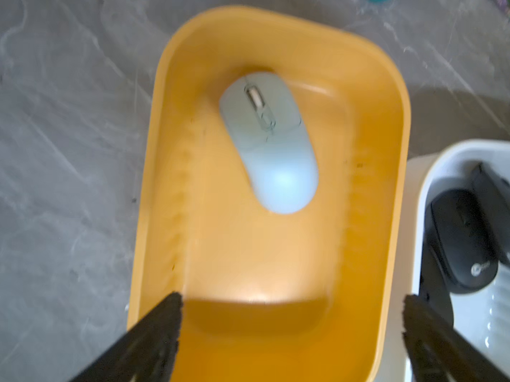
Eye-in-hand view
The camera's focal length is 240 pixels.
**Question:** Which side is the light blue mouse @ (259, 110) on compared to the black mouse @ (455, 227) in the image, right or left?
**Answer:** left

**Question:** Is the light blue mouse @ (259, 110) located up or down from the black mouse @ (455, 227), as seen in the picture?
**Answer:** up

**Question:** If the gripper moves 0.05 metres straight forward, do its fingertips undershoot the position level with the light blue mouse @ (259, 110)? Write 1 for yes and 0 for no.
**Answer:** 1

